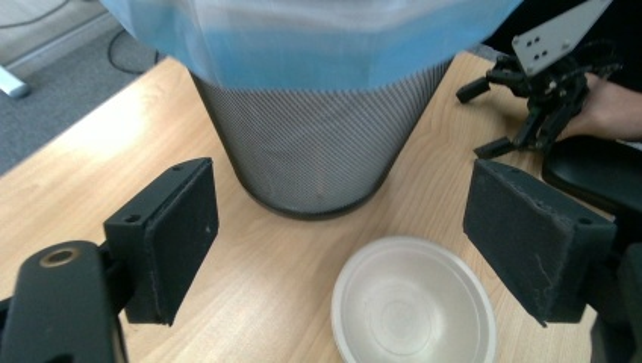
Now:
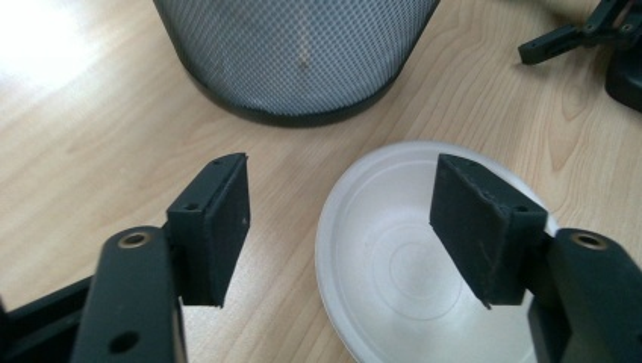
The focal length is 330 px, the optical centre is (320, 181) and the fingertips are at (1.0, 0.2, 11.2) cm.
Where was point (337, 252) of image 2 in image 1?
[345, 312]
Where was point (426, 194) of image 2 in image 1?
[407, 268]
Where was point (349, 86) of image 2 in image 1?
[351, 187]
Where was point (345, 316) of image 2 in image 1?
[351, 354]
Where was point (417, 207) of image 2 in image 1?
[401, 277]
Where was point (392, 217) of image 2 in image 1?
[383, 283]
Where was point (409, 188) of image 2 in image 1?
[394, 265]
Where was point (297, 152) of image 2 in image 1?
[317, 238]
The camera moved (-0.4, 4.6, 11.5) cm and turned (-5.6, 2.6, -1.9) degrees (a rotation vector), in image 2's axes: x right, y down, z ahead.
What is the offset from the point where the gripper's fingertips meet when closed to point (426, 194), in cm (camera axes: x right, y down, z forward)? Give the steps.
In image 1: (407, 268)
Lens distortion: small
With the camera's turn undone = (407, 268) rotated by (5.6, -2.6, 1.9) degrees = (387, 236)
Parallax in y = 236 − 194 = 42 px
Pixels from centre = 236 − 181 = 55 px
Depth = (focal length × move down − pixels from centre × move ahead) / parallax = (330 × 4.6 − 55 × 11.5) / 42 = (1518 − 632.5) / 42 = 885.5 / 42 = 21.1 cm
Right of the camera = (x − centre x) × depth / focal length = (426 − 320) × 21.1 / 330 = 6.8 cm
Down from the camera = (y − centre y) × depth / focal length = (194 − 181) × 21.1 / 330 = 0.8 cm
Offset = (right, down, depth) − fingertips = (6.8, 0.8, 21.1) − (1.0, 0.2, 11.2) = (5.8, 0.6, 9.9) cm
Between the fingers? no
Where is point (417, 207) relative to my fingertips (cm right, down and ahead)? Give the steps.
In image 1: (401, 277)
Lens distortion: small
With the camera's turn undone = (401, 277) rotated by (5.6, -2.6, 1.9) degrees = (381, 244)
Parallax in y = 244 − 207 = 37 px
Pixels from centre = 244 − 181 = 63 px
Depth = (focal length × move down − pixels from centre × move ahead) / parallax = (330 × 4.6 − 63 × 11.5) / 37 = (1518 − 724.5) / 37 = 793.5 / 37 = 21.4 cm
Right of the camera = (x − centre x) × depth / focal length = (417 − 320) × 21.4 / 330 = 6.3 cm
Down from the camera = (y − centre y) × depth / focal length = (207 − 181) × 21.4 / 330 = 1.7 cm
Offset = (right, down, depth) − fingertips = (6.3, 1.7, 21.4) − (1.0, 0.2, 11.2) = (5.3, 1.5, 10.2) cm
Between the fingers? no
